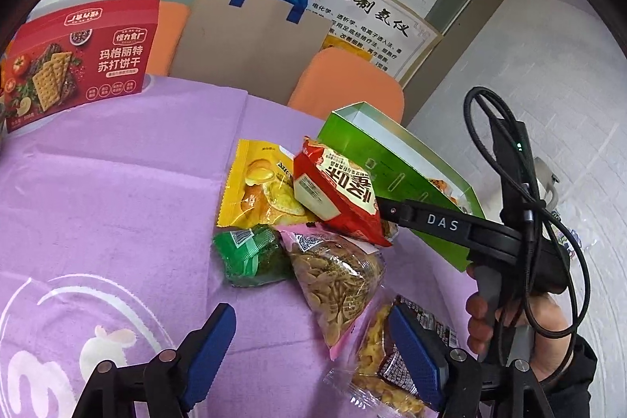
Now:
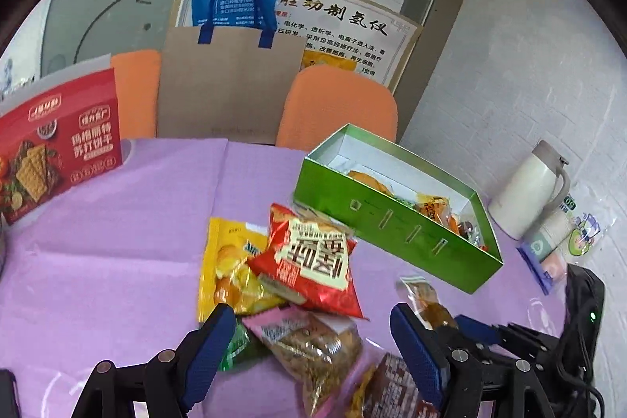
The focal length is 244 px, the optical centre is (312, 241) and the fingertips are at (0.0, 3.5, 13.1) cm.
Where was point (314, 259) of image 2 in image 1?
[348, 182]
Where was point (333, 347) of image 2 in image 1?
[363, 264]
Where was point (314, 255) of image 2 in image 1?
[348, 179]
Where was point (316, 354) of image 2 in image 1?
[346, 269]
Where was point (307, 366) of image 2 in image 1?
[332, 285]
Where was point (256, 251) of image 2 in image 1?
[287, 171]
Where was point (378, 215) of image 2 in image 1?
[390, 177]
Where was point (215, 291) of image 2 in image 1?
[243, 198]
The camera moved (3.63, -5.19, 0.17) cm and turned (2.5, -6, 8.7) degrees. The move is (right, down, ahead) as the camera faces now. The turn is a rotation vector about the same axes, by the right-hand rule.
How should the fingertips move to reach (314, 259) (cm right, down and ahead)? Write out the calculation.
Match in image 1: (348, 182)
Lens distortion: small
Without the rotation = (348, 182) rotated by (-2.5, 6, -8.7) degrees = (365, 185)
Parallax in y = 185 - 259 = -74 px
Pixels from centre = 185 - 241 = -56 px
Depth = (focal length · move down - pixels from centre · move ahead) / parallax = (244 · (-5.19) - (-56) · 0.17) / (-74) = (-1266.36 - (-9.52)) / (-74) = -1256.84 / (-74) = 17.0 cm
Right of the camera = (x - centre x) · depth / focal length = (314 - 312) · 17.0 / 244 = 0.1 cm
Down from the camera = (y - centre y) · depth / focal length = (259 - 241) · 17.0 / 244 = 1.3 cm
From the fingertips = (right, down, depth) - fingertips = (0.1, 1.3, 17.0) - (0.0, 3.5, 13.1) = (0.1, -2.2, 3.9) cm
If I closed now, would that point be between the fingertips? no
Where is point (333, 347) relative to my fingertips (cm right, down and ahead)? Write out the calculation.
Match in image 1: (363, 264)
Lens distortion: too large to triangulate
Depth ≈ 14.4 cm
Right of the camera ≈ 1.3 cm
Down from the camera ≈ 6.7 cm
From the fingertips = (right, down, depth) - fingertips = (1.3, 6.7, 14.4) - (0.0, 3.5, 13.1) = (1.3, 3.2, 1.3) cm
If I closed now, would that point be between the fingertips? no
